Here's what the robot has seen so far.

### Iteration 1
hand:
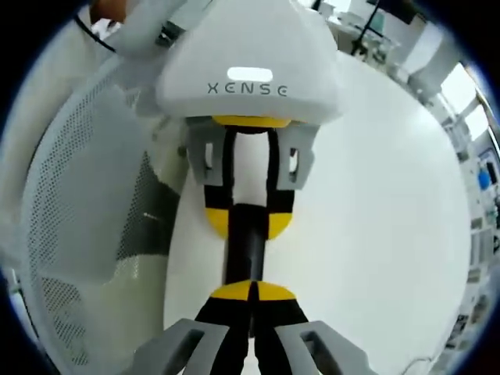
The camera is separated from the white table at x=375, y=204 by 20.0 centimeters.
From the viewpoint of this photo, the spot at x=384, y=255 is 18.0 centimeters away.
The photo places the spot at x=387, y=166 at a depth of 22.0 centimeters.
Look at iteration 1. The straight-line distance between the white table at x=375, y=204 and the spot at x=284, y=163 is 18.5 centimeters.
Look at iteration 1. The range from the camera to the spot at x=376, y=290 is 16.6 centimeters.

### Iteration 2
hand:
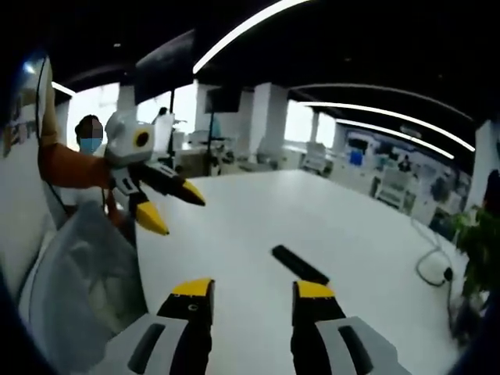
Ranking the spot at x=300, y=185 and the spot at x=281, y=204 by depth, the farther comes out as the spot at x=300, y=185.
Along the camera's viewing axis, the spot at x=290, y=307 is 23.8 centimeters out.
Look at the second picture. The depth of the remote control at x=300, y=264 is 33.2 centimeters.
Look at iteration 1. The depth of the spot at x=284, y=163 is 11.9 centimeters.
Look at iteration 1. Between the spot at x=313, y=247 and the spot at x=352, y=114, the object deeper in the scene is the spot at x=352, y=114.
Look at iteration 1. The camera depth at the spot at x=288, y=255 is 17.8 centimeters.
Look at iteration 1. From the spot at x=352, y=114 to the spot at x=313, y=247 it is 26.2 centimeters.
